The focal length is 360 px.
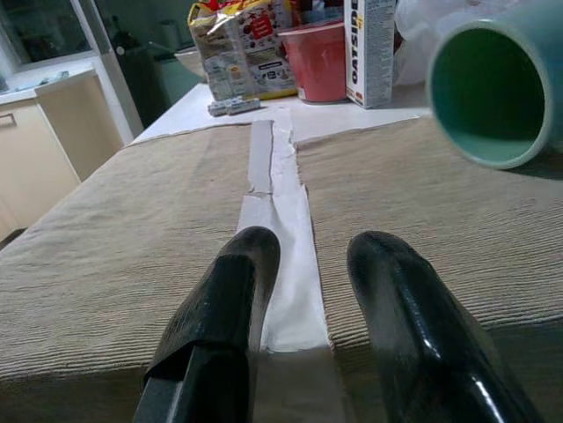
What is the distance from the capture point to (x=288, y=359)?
0.464 ft

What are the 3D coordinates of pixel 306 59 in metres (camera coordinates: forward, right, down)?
(0.410, 0.026, -0.178)

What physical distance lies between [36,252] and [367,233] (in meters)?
0.236

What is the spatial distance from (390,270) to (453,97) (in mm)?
209

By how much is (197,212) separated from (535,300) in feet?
0.638

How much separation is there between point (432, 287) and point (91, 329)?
15.6cm

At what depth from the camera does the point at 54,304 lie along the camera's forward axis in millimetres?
184

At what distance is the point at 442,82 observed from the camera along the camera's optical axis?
0.234 meters

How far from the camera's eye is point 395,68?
363 millimetres

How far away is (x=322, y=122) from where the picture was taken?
37.2cm

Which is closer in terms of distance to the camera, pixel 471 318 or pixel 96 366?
pixel 471 318

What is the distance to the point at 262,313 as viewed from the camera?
0.088 m

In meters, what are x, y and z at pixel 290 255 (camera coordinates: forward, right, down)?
(0.188, 0.004, 0.022)

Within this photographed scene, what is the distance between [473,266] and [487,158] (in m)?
0.102

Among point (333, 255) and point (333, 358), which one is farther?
point (333, 255)

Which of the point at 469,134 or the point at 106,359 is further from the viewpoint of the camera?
the point at 469,134

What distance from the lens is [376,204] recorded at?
0.700 feet

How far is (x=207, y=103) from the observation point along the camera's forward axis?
56.2 cm

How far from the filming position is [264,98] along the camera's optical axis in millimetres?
515

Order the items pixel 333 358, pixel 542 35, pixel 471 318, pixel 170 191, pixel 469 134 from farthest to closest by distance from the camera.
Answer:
pixel 170 191 > pixel 469 134 > pixel 542 35 > pixel 333 358 > pixel 471 318

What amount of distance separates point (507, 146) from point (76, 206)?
32.3 centimetres

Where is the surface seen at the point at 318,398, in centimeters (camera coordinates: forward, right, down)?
(15.1, 1.5, 7.9)

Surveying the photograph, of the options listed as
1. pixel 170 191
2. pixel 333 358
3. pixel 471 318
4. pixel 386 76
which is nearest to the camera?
pixel 471 318
